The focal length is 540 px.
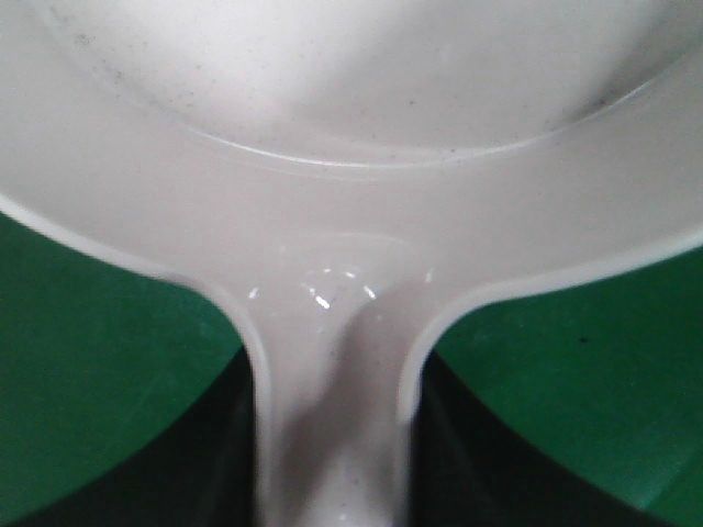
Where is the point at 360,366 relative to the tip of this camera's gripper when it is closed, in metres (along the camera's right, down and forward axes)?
(0.004, -0.006, -0.016)

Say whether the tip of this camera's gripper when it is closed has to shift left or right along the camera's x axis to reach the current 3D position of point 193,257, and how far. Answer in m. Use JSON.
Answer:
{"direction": "left", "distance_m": 0.030}

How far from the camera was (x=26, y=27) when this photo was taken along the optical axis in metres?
0.141

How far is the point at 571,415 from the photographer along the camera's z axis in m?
0.194

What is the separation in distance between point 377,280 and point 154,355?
0.415 ft

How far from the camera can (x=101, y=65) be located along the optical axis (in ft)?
0.494

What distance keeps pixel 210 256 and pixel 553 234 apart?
71 millimetres

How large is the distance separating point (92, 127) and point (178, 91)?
0.031m

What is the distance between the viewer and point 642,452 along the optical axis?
196mm

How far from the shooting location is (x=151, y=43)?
148 millimetres

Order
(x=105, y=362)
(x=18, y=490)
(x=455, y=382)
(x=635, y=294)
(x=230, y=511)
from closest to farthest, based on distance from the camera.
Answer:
(x=230, y=511), (x=455, y=382), (x=635, y=294), (x=105, y=362), (x=18, y=490)

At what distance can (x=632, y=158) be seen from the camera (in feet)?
0.364

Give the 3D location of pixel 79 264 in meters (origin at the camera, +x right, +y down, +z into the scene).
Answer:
(-0.091, 0.009, 0.193)

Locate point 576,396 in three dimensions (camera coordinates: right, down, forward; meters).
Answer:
(0.084, 0.056, 0.191)

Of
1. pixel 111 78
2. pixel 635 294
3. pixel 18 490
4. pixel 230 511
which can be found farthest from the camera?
pixel 18 490

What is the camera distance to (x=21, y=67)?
13.4 centimetres

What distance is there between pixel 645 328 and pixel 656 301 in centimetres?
1.0

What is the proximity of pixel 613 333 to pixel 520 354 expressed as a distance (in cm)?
3.1

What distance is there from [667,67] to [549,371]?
108 millimetres

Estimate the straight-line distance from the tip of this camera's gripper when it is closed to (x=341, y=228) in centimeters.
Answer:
3.3

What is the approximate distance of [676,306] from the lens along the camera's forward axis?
0.175 meters

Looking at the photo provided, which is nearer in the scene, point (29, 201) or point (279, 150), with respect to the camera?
point (29, 201)

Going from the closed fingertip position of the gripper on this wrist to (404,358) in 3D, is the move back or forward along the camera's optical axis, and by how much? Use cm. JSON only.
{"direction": "back", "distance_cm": 2.4}

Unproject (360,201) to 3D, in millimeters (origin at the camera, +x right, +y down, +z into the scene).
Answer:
(6, -10, 142)

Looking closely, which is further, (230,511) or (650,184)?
(650,184)

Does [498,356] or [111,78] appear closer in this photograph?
[111,78]

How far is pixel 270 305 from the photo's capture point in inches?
4.25
